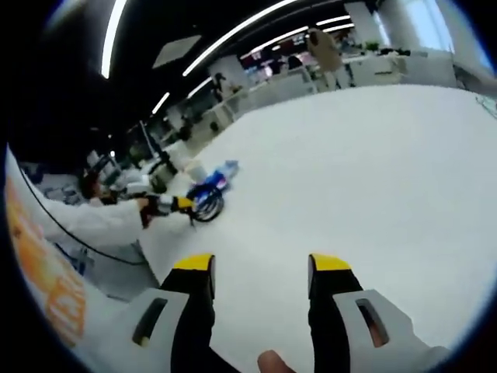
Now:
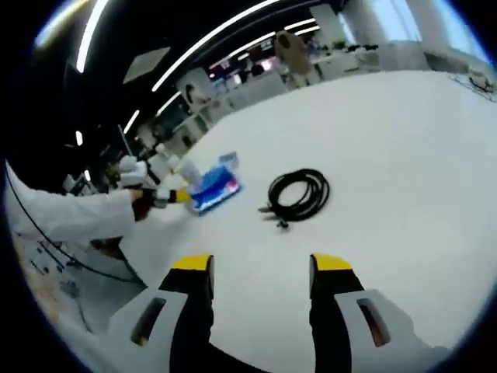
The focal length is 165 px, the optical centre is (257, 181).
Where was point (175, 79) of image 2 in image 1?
[206, 66]
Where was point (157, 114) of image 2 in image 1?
[188, 97]
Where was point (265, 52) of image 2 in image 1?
[297, 46]
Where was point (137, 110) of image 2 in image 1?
[167, 93]
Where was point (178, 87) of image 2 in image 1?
[209, 72]
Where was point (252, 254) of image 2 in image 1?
[221, 255]
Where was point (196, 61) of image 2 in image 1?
[227, 50]
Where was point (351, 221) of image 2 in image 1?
[296, 253]
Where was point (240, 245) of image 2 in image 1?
[216, 246]
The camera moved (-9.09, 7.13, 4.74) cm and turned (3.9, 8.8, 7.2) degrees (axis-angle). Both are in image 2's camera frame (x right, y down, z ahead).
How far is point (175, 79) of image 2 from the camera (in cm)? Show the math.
Same point in image 1: (206, 66)
Lens distortion: too large to triangulate
Estimated depth ≈ 384.5 cm
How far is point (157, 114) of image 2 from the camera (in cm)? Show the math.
Same point in image 1: (188, 97)
Lens distortion: too large to triangulate
Estimated depth ≈ 415.2 cm
